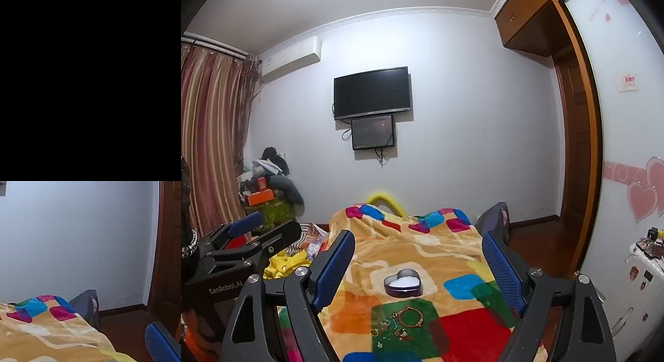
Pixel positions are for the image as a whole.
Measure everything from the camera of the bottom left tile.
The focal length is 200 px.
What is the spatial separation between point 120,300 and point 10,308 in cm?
155.6

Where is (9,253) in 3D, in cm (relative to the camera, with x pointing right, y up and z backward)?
(-66.7, 15.3, -156.1)

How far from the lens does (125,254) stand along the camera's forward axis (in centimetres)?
220.7

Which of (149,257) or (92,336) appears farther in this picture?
(149,257)

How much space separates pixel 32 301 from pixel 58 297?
0.473 ft

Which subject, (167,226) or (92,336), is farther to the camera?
(167,226)

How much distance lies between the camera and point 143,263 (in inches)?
94.19

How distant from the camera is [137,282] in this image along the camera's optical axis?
240.9 centimetres

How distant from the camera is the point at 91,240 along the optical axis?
76.65 inches

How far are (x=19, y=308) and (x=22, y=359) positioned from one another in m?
0.53

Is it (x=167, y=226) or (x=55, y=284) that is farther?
(x=167, y=226)

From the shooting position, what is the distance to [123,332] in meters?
1.94

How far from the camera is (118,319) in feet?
7.33

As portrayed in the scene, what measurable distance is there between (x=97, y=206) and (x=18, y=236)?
0.82m

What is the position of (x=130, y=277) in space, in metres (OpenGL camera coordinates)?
(0.467, -0.067, -2.329)

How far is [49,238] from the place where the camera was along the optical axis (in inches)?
67.48

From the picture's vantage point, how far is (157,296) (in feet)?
7.60
